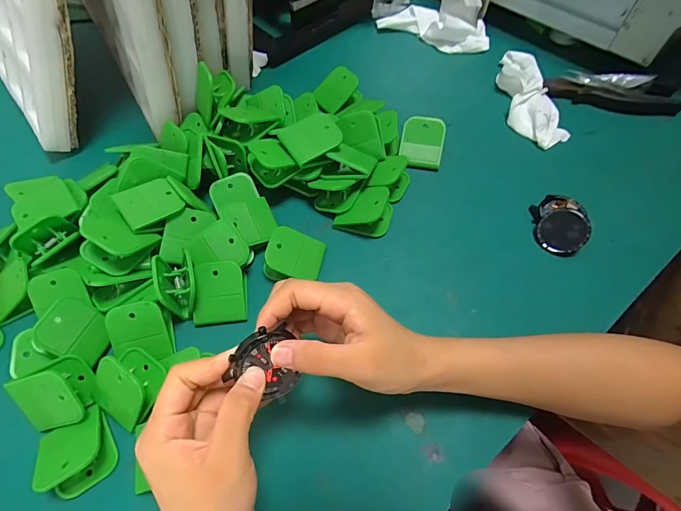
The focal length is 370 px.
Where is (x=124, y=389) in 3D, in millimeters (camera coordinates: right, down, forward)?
(-164, 102, 270)

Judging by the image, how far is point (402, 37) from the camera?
1.793 feet

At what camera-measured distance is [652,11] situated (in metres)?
0.405

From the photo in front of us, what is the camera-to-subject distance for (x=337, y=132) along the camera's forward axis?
0.372m

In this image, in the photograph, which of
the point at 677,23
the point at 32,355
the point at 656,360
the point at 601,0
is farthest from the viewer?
the point at 601,0

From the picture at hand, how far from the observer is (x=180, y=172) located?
38.7cm

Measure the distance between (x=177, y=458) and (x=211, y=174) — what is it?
28.9 cm

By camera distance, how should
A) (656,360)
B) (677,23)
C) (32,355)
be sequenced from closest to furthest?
1. (656,360)
2. (32,355)
3. (677,23)

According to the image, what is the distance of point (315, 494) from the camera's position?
257 millimetres

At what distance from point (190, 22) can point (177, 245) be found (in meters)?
0.229

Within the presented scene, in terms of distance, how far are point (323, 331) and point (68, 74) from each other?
38.8cm

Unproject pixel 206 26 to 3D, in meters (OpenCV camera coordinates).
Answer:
(-0.150, -0.255, 0.412)

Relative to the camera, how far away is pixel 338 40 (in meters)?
0.550

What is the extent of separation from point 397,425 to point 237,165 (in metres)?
0.308

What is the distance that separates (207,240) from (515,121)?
37.4 centimetres

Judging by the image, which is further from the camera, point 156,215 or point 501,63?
point 501,63

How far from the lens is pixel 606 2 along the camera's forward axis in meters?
0.434

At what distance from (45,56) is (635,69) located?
0.650 m

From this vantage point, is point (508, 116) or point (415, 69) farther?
point (415, 69)

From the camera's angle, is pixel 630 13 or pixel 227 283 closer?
pixel 227 283

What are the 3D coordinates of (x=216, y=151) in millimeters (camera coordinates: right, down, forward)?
(-127, -106, 372)

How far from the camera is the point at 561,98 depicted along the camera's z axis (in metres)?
0.476

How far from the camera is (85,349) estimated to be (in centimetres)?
30.2
